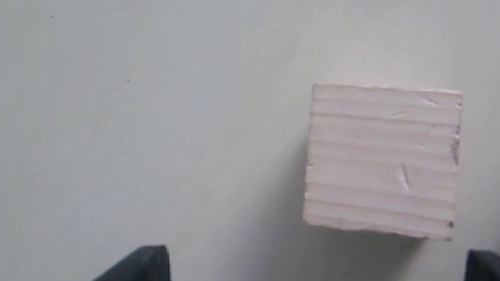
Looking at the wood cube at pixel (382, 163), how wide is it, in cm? 4.9
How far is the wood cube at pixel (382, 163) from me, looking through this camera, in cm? 16.4
